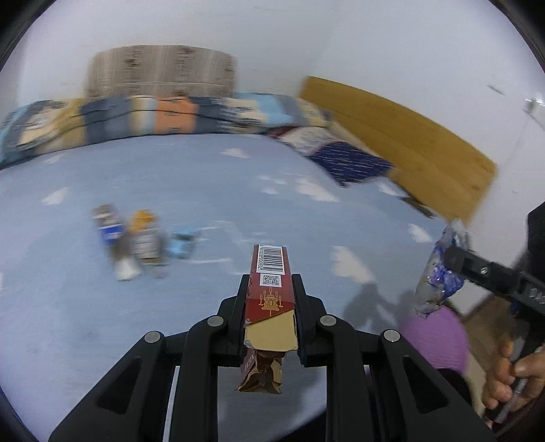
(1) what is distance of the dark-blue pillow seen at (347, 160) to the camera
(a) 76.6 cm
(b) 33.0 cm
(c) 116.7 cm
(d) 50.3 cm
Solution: a
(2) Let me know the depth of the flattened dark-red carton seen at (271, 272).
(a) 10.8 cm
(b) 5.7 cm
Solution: a
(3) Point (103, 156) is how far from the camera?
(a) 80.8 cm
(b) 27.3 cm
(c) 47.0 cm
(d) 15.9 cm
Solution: c
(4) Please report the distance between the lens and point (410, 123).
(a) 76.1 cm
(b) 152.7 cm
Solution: a
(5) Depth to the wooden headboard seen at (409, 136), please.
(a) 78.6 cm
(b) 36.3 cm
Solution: a
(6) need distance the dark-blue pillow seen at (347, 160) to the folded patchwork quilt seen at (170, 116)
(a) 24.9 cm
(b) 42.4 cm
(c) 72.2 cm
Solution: c
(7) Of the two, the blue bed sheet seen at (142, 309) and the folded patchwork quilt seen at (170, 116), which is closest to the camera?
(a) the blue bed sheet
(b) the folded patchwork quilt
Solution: a
